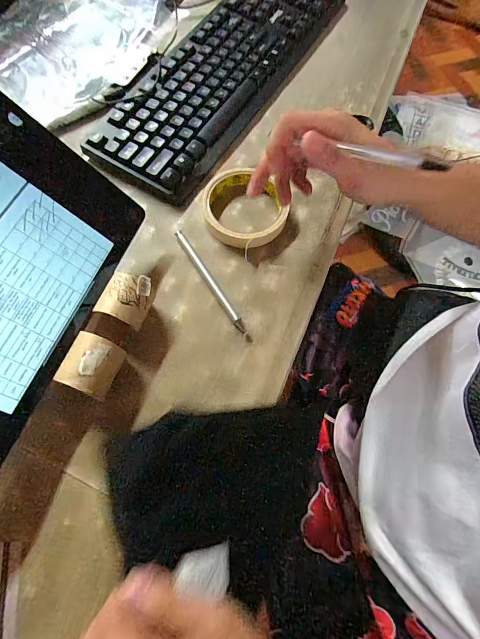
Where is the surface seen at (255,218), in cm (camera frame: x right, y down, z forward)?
(1.5, -11.3, 37.6)

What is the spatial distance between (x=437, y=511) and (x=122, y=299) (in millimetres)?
328

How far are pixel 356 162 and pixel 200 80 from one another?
27.5 centimetres

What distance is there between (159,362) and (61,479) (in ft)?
0.384

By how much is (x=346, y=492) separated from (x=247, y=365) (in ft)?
0.817

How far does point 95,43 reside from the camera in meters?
0.414

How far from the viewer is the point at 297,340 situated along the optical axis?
335 millimetres

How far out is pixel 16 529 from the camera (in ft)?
0.884

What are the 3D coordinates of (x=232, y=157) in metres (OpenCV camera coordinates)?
(-0.010, -0.192, 0.394)

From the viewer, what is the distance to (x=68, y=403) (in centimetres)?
29.3

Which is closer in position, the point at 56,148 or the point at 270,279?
the point at 56,148

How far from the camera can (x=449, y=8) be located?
1728 millimetres

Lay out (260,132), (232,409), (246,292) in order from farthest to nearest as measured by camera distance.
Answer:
(260,132), (246,292), (232,409)

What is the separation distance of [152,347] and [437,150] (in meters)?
1.631

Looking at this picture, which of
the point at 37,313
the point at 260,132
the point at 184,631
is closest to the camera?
the point at 184,631

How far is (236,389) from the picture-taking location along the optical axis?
30.8 centimetres

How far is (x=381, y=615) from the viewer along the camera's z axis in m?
0.425

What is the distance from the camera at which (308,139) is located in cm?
23.4

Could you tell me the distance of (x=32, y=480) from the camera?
0.278 m

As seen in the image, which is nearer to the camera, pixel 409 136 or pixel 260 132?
pixel 260 132

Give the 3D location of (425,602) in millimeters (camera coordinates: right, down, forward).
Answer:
(167, 256, 367)

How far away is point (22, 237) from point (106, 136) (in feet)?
0.628

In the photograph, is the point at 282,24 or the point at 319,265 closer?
the point at 319,265
